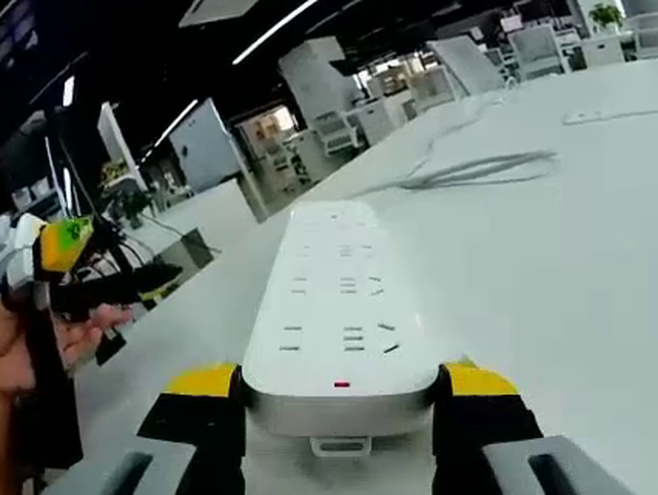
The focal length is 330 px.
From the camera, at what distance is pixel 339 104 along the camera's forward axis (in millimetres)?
5842

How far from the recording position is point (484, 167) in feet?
1.03

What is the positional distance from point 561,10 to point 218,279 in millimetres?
6437

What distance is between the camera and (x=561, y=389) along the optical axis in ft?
0.30

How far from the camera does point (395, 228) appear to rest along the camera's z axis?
0.29 meters

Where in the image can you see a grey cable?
[472, 171]

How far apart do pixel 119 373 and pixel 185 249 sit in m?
1.74

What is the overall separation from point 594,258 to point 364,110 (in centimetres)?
365.1

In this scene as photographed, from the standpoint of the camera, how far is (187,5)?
7.545ft

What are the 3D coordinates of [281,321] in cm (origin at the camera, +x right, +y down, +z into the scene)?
(-2.0, 3.1, 13.2)

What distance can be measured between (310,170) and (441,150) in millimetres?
4080

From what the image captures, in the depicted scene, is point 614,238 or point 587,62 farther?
point 587,62

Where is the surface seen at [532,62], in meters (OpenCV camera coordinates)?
(1.792, -1.596, 2.098)

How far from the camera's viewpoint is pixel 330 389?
3.81 inches

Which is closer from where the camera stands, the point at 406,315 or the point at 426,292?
the point at 406,315

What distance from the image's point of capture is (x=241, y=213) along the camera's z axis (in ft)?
6.66

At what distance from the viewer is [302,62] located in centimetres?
540.0

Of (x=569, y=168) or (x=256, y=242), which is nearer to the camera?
(x=569, y=168)

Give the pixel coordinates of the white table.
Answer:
(649, 262)

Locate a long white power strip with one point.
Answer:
(341, 301)
